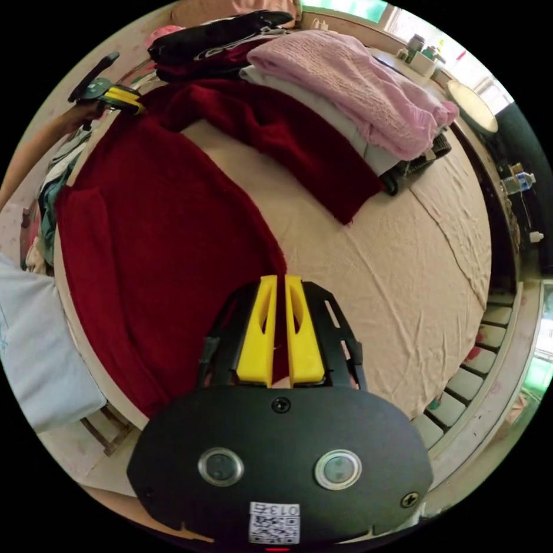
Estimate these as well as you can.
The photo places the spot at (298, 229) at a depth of 20.9 centimeters.
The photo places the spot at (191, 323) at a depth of 19.8 centimeters.
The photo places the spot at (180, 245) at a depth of 19.9 centimeters.
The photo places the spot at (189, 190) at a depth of 19.2 centimeters.
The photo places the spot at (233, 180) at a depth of 20.5 centimeters.
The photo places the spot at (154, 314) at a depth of 19.7 centimeters.
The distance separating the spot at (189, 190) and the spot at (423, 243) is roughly 38.2 centimeters.
